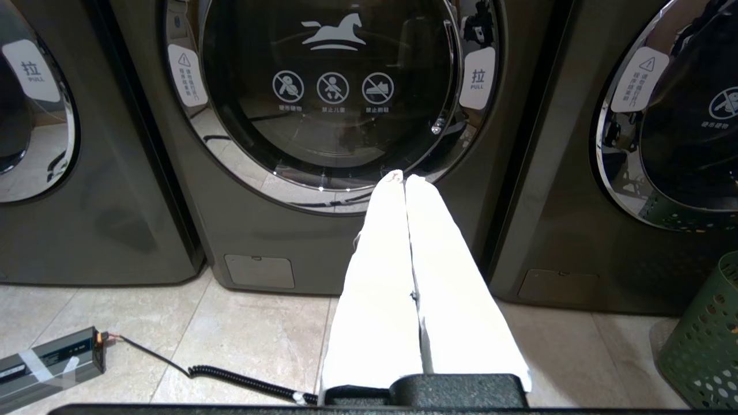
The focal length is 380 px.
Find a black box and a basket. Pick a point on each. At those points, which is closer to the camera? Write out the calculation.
Black box: at (51, 360), depth ≈ 81.0 cm
Basket: at (706, 334), depth ≈ 70.1 cm
Comparison: 70.1 < 81.0
Closer to the camera: basket
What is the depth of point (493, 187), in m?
0.775
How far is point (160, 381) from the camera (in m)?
0.818
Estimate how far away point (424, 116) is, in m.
0.666
